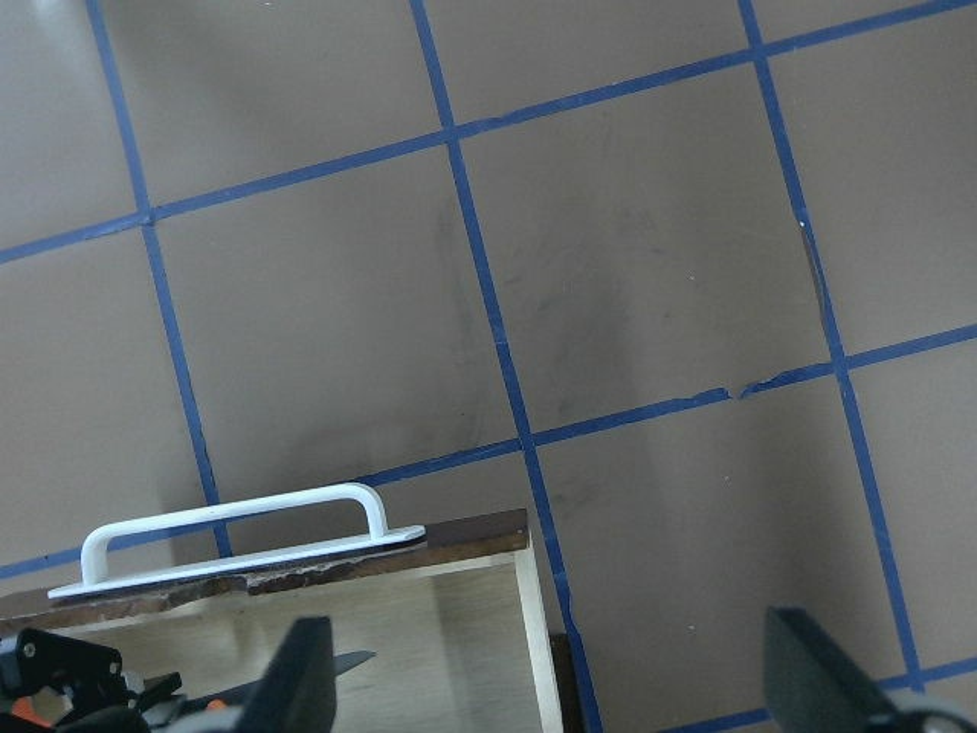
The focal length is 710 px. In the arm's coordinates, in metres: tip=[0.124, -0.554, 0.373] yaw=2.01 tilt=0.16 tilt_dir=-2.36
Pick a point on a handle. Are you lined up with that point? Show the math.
Handle: at (96, 542)
Going straight down, the gripper lands at: (537, 469)
Error right in the picture ≈ -0.243 m
Error up in the picture ≈ -0.022 m
Picture right, in the arm's axes = (cos(yaw), sin(yaw)) = (cos(2.01), sin(2.01)) = (-0.425, 0.905)
Picture up, in the arm's axes = (-sin(yaw), cos(yaw)) = (-0.905, -0.425)
Move = error right × picture right + error up × picture up = -0.243 × (-0.425, 0.905) + (-0.022) × (-0.905, -0.425) = (0.123, -0.211) m
Target = tip + move = (0.124, -0.554) + (0.123, -0.211) = (0.247, -0.765) m
Distance to move = √(0.123² + (-0.211)²) = 0.244 m
Lined up (within 0.02 m)? 0.244 ≥ 0.02, so no
